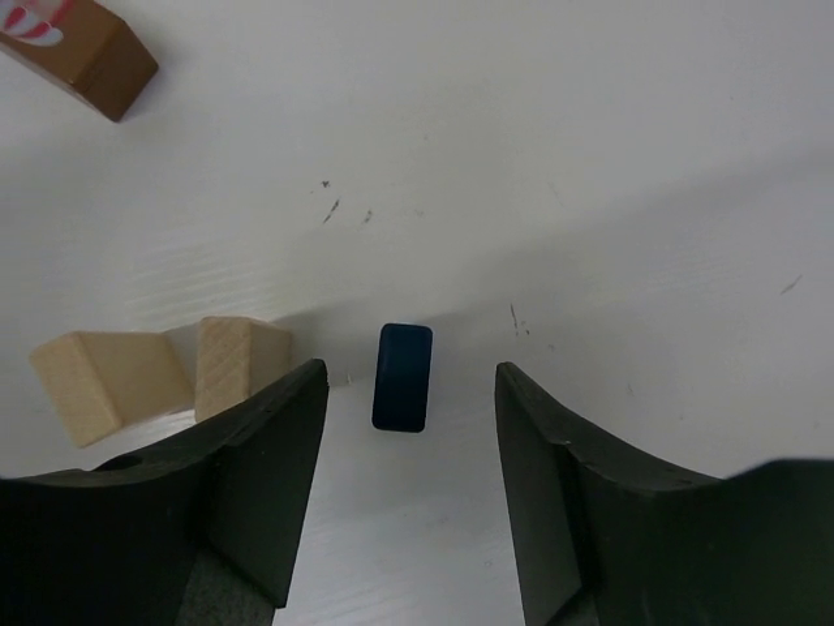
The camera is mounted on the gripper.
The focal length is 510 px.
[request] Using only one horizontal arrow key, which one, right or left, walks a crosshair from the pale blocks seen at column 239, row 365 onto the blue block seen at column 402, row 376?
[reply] Right.
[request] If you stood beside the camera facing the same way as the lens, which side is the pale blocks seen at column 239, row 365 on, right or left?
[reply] Left.
